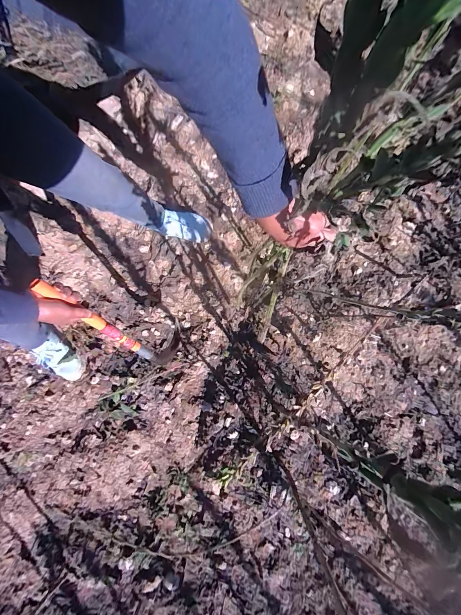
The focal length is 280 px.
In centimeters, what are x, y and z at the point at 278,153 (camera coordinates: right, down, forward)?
(4.9, -15.7, 28.5)

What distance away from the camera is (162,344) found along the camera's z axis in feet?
3.24

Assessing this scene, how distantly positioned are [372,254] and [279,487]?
0.85 metres

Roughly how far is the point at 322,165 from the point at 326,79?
1304mm

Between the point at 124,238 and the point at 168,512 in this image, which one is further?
the point at 124,238

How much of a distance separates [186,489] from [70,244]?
2.929 ft

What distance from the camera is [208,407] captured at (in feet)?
3.12

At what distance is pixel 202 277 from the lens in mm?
1029

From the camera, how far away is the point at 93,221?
39.06 inches

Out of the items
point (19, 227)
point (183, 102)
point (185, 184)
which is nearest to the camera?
point (183, 102)

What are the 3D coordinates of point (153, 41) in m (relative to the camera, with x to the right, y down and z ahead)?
(-0.052, -0.178, 0.188)

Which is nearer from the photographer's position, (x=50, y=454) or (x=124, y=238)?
(x=50, y=454)

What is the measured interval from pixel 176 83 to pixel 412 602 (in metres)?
1.21

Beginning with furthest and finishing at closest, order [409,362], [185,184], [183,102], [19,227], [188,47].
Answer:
[185,184]
[409,362]
[19,227]
[183,102]
[188,47]

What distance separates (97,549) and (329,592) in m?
0.65

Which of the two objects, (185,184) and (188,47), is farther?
(185,184)

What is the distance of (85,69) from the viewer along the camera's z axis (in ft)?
3.21

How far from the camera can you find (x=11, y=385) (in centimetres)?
83.6

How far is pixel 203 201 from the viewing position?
1.07 m

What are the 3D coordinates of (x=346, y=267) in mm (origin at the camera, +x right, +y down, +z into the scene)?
(435, -150, 1050)

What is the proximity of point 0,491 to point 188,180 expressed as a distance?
1.14 metres

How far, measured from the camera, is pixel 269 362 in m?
0.95

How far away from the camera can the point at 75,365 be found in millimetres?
892
